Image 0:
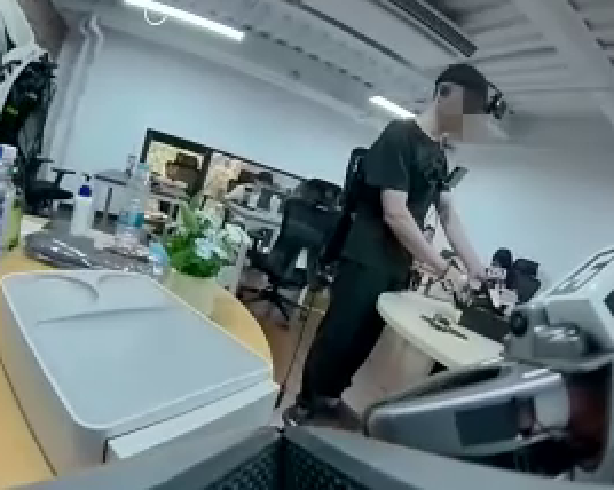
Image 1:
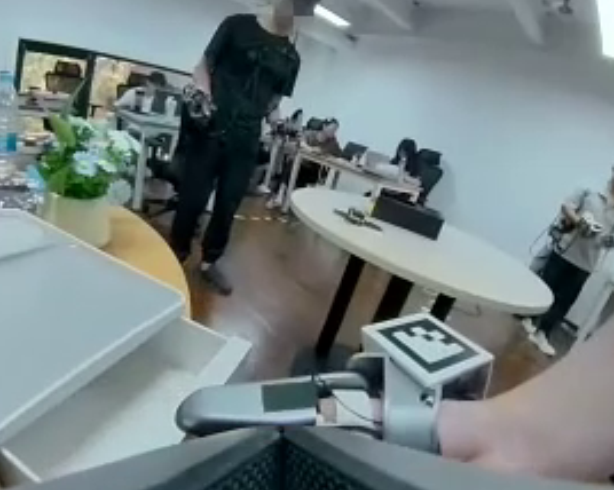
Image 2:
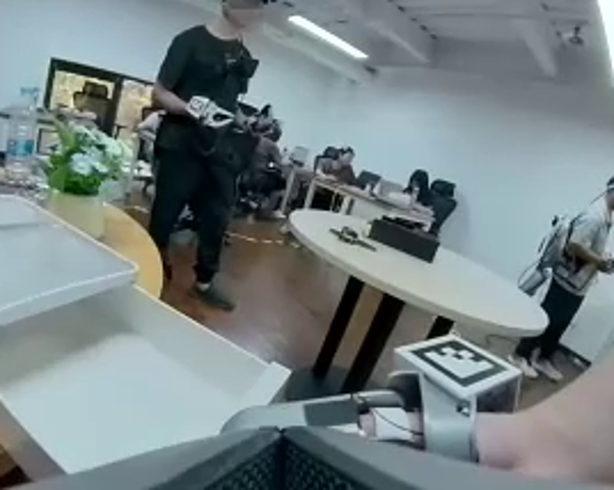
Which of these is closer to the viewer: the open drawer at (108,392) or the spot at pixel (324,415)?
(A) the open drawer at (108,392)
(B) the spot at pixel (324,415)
B
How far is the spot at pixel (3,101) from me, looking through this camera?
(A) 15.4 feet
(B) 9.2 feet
B
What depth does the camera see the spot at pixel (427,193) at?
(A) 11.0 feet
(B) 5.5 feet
A
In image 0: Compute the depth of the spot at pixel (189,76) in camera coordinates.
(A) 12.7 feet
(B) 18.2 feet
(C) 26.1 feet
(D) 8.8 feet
A
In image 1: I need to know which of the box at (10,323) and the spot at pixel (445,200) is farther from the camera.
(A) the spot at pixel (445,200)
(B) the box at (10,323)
A
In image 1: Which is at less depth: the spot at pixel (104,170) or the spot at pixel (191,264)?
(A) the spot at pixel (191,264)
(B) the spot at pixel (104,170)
B
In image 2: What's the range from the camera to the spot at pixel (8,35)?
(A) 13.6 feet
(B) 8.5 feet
B
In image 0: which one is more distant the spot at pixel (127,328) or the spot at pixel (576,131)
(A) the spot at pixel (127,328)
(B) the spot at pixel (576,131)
B
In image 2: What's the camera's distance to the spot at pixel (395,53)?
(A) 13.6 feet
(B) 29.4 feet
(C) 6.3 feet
A
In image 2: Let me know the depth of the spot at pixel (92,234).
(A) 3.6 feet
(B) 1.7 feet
B
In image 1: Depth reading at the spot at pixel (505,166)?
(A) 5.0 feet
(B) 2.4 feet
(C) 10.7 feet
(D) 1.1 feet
C
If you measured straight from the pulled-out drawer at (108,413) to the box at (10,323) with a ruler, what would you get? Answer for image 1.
0.3 feet
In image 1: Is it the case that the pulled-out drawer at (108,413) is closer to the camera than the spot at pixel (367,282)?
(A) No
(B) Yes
B
